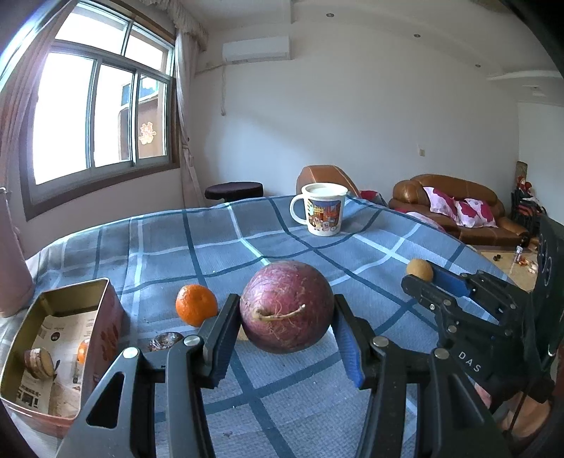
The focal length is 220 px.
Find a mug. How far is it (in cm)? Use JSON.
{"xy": [324, 199], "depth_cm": 41.5}
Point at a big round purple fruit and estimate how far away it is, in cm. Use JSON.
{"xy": [286, 305], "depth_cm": 8.9}
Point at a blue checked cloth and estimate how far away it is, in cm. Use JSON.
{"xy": [296, 404], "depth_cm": 13.6}
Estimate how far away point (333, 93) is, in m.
2.05
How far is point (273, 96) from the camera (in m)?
2.10
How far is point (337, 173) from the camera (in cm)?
143.0
